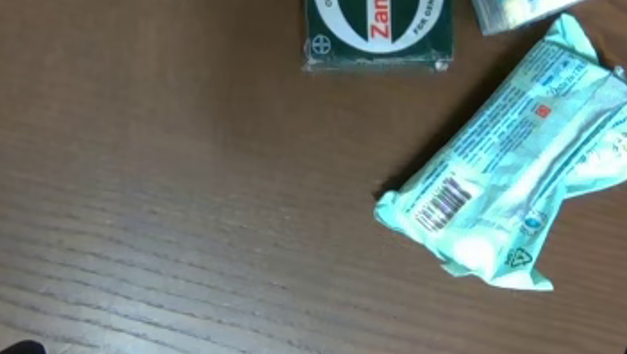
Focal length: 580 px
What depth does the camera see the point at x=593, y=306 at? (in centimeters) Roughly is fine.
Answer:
28 cm or so.
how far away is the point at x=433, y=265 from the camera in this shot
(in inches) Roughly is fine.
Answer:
I'd say 11 in.
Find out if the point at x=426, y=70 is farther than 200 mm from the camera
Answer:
Yep
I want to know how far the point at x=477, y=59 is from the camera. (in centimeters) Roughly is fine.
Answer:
I'd estimate 27 cm.
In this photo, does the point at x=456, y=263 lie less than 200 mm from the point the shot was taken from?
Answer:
Nope
